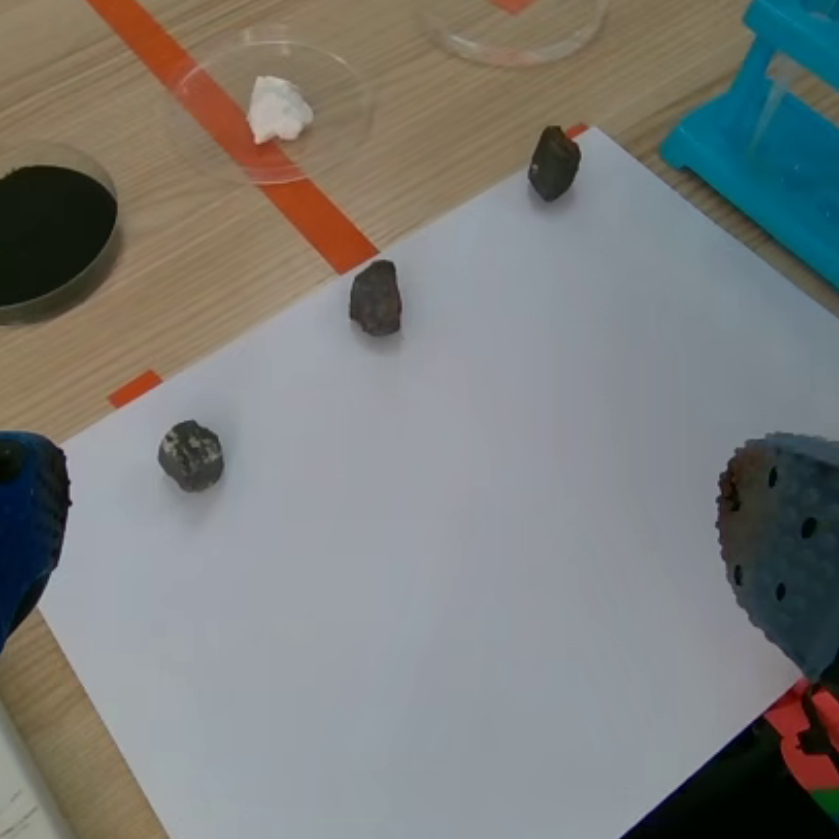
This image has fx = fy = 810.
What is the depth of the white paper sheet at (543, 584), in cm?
26.8
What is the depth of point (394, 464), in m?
0.283
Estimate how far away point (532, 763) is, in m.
0.238
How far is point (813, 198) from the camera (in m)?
0.314
